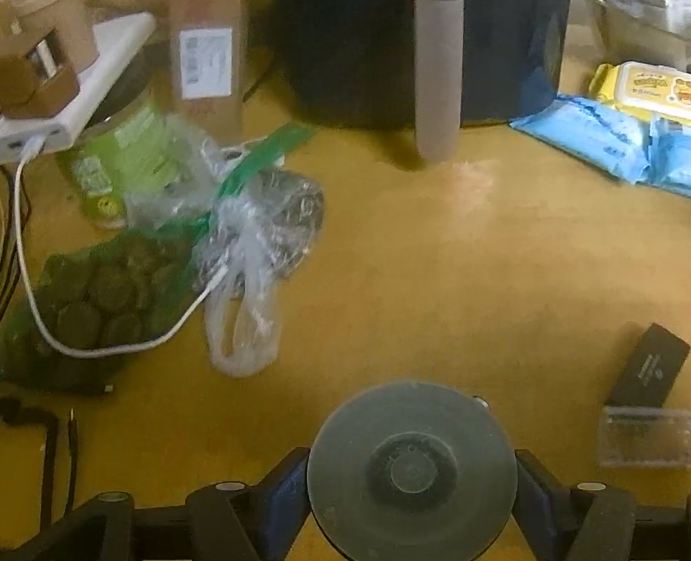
what depth is the spot at [357, 516] at
(Unit: metres) Reply in plain English.
Answer: Close to 0.123 meters.
If I'm looking through this camera, how far away is the spot at [538, 221]? (Unit: metres) Reply in plain English.
Answer: It's 0.381 meters away.
Which is the more distant of the spot at [46, 49] and the spot at [172, 281]? Reply in plain English.
Answer: Looks like the spot at [172, 281].
Can you tell me whether the spot at [437, 419] or the spot at [577, 503] is closer to the camera? Reply in plain English.
Answer: The nearer one is the spot at [577, 503].
The spot at [661, 477]: more than 0.4 meters from the lens or not? Yes or no?
Answer: No.
